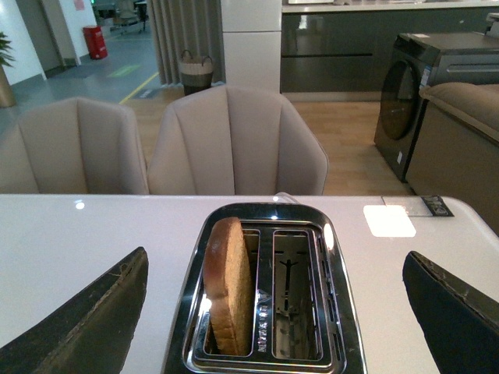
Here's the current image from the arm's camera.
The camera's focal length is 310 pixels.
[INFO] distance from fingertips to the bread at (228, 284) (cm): 15.4
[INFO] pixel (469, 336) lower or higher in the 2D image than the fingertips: lower
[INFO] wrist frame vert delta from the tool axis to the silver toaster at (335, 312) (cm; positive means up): -14.2
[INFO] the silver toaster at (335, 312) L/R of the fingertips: right
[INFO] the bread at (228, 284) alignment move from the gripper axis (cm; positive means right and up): -2.5, -11.6
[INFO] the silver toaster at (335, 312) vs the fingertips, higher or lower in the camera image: lower
